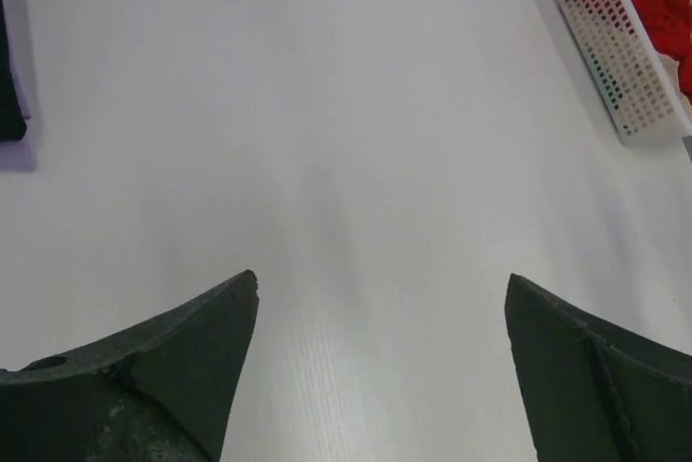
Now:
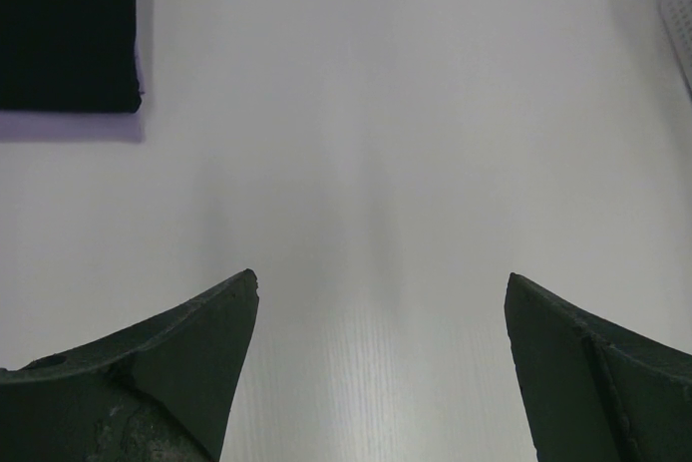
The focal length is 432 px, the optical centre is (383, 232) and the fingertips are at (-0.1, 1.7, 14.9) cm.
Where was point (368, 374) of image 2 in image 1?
[310, 376]
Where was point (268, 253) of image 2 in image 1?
[216, 264]
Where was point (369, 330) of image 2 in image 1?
[311, 333]
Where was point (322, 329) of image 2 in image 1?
[260, 338]
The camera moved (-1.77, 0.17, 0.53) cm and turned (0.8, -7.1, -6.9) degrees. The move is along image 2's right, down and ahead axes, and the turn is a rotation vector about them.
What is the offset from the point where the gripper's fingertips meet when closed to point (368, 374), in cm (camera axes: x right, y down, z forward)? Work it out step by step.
Match in image 1: (310, 376)
Lens distortion: small
Corrected for the turn = (310, 376) rotated by (-0.8, 7.1, 6.9) degrees = (347, 374)
Disparity in x = 347 - 368 = -21 px
Pixels from centre = 347 - 383 = -36 px
Depth = (focal length × move right - pixels from centre × move ahead) / disparity = (432 × (-1.77) - (-36) × 0.53) / (-21) = (-764.64 - (-19.08)) / (-21) = -745.56 / (-21) = 35.5 cm
Right of the camera = (x - centre x) × depth / focal length = (368 - 383) × 35.5 / 432 = -1.2 cm
Down from the camera = (y - centre y) × depth / focal length = (374 - 232) × 35.5 / 432 = 11.7 cm
From the fingertips = (right, down, depth) - fingertips = (-1.2, 11.7, 35.5) - (-0.1, 1.7, 14.9) = (-1.1, 10.0, 20.6) cm
Would closing now pinch that exact spot? no
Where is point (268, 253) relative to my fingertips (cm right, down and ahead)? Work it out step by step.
Match in image 1: (216, 264)
Lens distortion: small
Corrected for the turn = (216, 264) rotated by (-0.8, 7.1, 6.9) degrees = (272, 252)
Disparity in x = 272 - 268 = 4 px, too small to triangulate
Estimated depth ≈ 34.5 cm
Right of the camera = (x - centre x) × depth / focal length = (268 - 383) × 34.5 / 432 = -9.2 cm
Down from the camera = (y - centre y) × depth / focal length = (253 - 232) × 34.5 / 432 = 1.7 cm
From the fingertips = (right, down, depth) - fingertips = (-9.2, 1.7, 34.5) - (-0.1, 1.7, 14.9) = (-9.1, 0.0, 19.6) cm
Would closing now pinch that exact spot? no
